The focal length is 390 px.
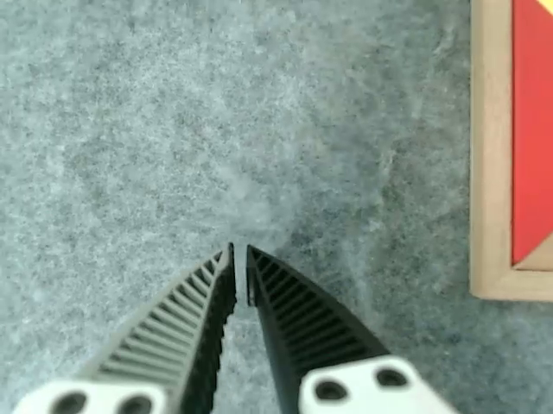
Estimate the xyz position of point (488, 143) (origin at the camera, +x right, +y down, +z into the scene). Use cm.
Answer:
(7.2, -2.2, 13.2)

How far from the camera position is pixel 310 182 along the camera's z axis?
0.145 metres

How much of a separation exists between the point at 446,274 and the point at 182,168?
0.344 feet

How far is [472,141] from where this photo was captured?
0.140 m

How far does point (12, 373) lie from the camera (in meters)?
0.150

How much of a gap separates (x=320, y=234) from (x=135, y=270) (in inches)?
2.81

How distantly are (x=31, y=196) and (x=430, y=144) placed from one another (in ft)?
0.504

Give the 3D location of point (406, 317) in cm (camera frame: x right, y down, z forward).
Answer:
(4.7, 4.0, 14.1)

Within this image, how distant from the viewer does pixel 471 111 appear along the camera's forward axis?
0.142 m

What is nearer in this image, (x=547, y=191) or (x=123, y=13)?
(x=547, y=191)

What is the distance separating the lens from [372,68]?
0.146 meters

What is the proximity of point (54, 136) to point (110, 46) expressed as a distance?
4.2 cm

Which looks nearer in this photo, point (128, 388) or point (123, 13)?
point (128, 388)

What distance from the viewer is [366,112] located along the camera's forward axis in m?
0.145

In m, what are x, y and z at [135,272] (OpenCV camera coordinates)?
(-0.053, 0.024, 0.148)

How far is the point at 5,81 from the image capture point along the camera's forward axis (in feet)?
0.515

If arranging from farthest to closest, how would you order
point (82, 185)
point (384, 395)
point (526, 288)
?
point (82, 185), point (526, 288), point (384, 395)

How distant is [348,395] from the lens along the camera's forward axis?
0.235 feet

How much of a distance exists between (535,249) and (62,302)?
0.170 meters

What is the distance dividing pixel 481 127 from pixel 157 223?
0.397ft

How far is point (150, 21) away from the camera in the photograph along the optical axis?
6.03 inches

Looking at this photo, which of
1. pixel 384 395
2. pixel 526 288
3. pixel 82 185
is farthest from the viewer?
pixel 82 185

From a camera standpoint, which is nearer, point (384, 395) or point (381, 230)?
point (384, 395)
